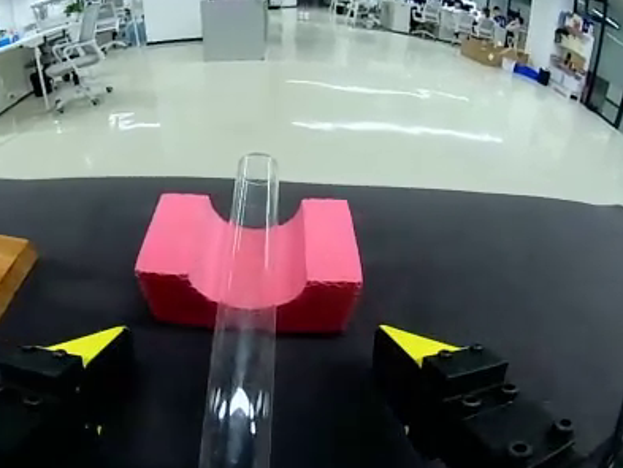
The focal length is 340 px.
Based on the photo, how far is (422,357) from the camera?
0.09 metres

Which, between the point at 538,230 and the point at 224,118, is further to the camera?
the point at 224,118

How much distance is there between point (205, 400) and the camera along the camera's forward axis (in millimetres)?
108

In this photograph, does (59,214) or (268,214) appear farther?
(59,214)

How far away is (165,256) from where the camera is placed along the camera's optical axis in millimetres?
111

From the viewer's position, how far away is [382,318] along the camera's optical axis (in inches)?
5.73

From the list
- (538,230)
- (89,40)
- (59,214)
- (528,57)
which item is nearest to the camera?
(59,214)

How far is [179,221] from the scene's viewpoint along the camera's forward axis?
12.2 centimetres

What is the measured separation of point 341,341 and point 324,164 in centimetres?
172.0

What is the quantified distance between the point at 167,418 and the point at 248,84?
2.97m

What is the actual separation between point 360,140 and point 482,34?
16.229ft

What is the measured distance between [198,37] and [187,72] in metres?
1.54

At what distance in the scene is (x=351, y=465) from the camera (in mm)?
96

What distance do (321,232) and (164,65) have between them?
3915 millimetres

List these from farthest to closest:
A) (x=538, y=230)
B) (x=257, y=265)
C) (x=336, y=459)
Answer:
(x=538, y=230) > (x=257, y=265) > (x=336, y=459)

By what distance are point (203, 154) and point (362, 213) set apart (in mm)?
1742

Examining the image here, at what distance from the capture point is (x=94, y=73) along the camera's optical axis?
2.86 metres

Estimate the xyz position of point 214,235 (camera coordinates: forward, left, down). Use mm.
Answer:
(127, 37, 1)

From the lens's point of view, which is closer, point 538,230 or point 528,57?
point 538,230

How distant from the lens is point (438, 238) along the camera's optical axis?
7.47 inches

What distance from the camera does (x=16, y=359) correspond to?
58 mm

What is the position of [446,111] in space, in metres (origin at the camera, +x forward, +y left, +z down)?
(2.698, -1.239, -1.060)

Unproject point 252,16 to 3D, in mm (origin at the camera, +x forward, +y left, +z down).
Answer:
(2937, 545, -2271)
